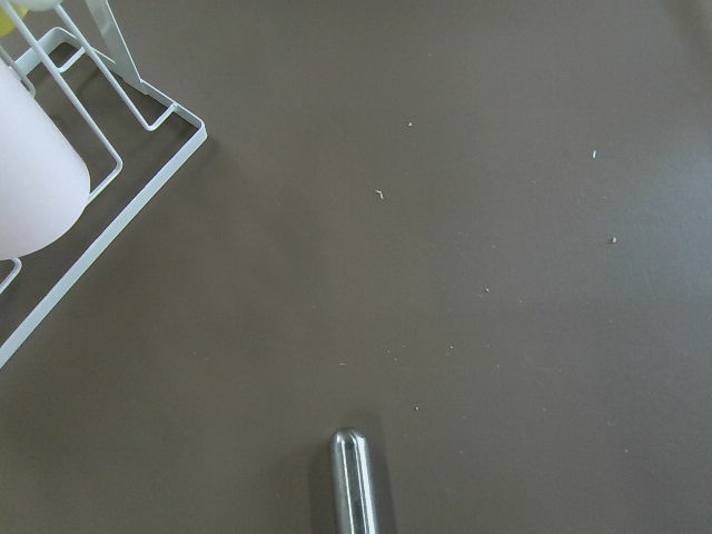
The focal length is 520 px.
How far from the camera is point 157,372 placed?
1.044 feet

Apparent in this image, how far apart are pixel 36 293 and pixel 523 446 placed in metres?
0.323

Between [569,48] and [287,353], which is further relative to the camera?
[569,48]

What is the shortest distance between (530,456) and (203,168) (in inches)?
11.46

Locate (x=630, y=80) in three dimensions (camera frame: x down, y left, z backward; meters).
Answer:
(-0.158, -0.229, -0.431)

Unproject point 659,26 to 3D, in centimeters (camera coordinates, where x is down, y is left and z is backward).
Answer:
(-21.5, -26.7, -45.4)

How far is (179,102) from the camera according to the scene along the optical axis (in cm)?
37.3

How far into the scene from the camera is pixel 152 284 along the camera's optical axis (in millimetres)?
333

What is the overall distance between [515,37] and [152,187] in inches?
12.33

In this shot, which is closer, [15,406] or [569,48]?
[15,406]

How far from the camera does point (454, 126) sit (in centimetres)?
39.7

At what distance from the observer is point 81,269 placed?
12.82 inches

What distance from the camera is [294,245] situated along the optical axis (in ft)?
1.158

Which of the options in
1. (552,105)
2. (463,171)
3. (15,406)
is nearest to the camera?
(15,406)

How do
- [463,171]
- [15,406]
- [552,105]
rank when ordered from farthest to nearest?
[552,105] → [463,171] → [15,406]

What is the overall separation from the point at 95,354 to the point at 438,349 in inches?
8.53

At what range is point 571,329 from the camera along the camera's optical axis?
361 millimetres

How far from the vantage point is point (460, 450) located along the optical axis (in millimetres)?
328

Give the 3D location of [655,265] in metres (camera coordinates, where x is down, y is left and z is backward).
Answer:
(-0.003, -0.222, -0.384)

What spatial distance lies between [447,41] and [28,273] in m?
0.350

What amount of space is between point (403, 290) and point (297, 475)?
0.444ft

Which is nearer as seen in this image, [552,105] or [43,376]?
[43,376]

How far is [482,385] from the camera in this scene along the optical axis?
0.342m
